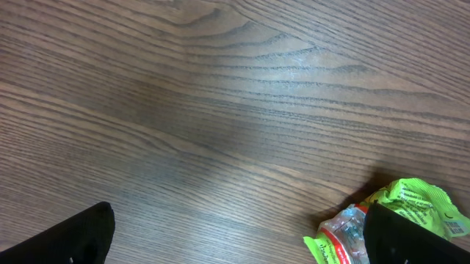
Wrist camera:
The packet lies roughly 0.202 meters from the fingertips.
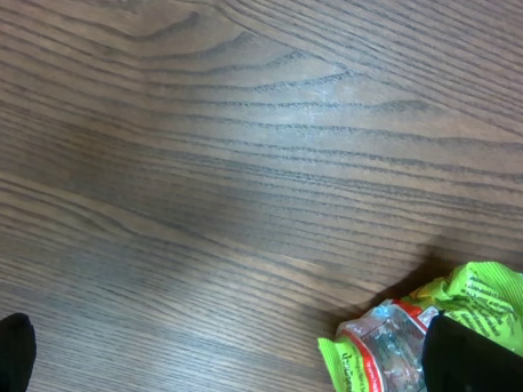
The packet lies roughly 0.195 meters from the fingertips.
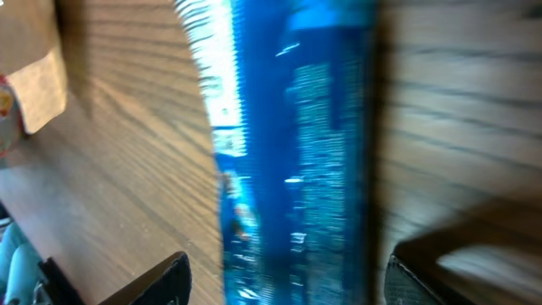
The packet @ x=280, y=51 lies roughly 0.067 meters from the fingertips.
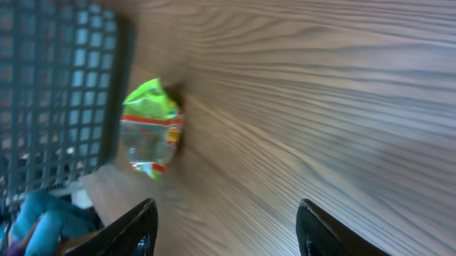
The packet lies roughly 0.279 meters from the fingertips.
